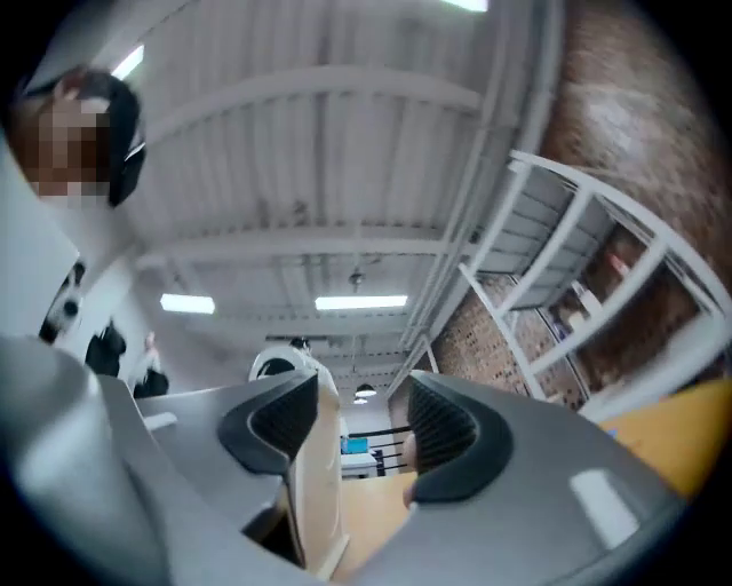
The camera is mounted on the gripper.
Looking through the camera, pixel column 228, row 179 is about 150 centimeters away.
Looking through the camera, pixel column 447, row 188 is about 186 centimeters away.
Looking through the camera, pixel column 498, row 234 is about 102 centimeters away.
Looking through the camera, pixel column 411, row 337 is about 331 centimeters away.
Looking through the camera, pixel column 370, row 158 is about 160 centimeters away.
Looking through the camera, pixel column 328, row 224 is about 210 centimeters away.
